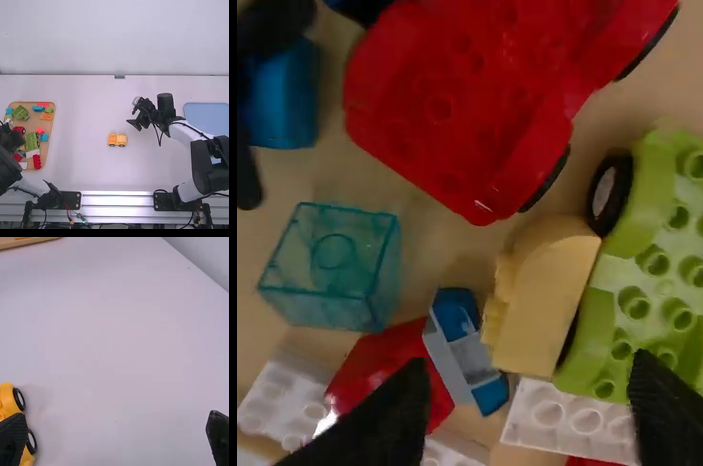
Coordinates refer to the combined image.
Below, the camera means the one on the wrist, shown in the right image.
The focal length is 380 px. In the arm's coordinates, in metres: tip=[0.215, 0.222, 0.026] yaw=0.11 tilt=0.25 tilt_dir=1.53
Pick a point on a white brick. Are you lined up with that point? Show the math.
White brick: at (567, 419)
Where the gripper would land: (525, 332)
Offset right in the image: about 0.017 m
Offset up in the image: about -0.045 m
Image right, in the arm's axes = (cos(yaw), sin(yaw)) = (cos(0.11), sin(0.11)) = (0.994, 0.110)
Image up, in the arm's axes = (-sin(yaw), cos(yaw)) = (-0.110, 0.994)
Move = offset right * image right + offset up * image up = 0.017 * (0.994, 0.110) + (-0.045) * (-0.110, 0.994) = (0.022, -0.043) m
Target = tip + move = (0.215, 0.222) + (0.022, -0.043) = (0.237, 0.179) m
Distance to move = sqrt(0.022^2 + (-0.043)^2) = 0.048 m
Lined up (within 0.02 m)? 0.048 >= 0.02, so no
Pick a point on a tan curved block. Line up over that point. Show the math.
Tan curved block: at (549, 297)
Where the gripper would land: (525, 332)
Offset right in the image: about 0.007 m
Offset up in the image: about 0.012 m
Image right, in the arm's axes = (cos(yaw), sin(yaw)) = (cos(0.11), sin(0.11)) = (0.994, 0.110)
Image up, in the arm's axes = (-sin(yaw), cos(yaw)) = (-0.110, 0.994)
Move = offset right * image right + offset up * image up = 0.007 * (0.994, 0.110) + 0.012 * (-0.110, 0.994) = (0.006, 0.013) m
Target = tip + move = (0.215, 0.222) + (0.006, 0.013) = (0.221, 0.235) m
Distance to move = sqrt(0.006^2 + 0.013^2) = 0.014 m
Lined up before moving (within 0.02 m)? 0.014 < 0.02, so yes
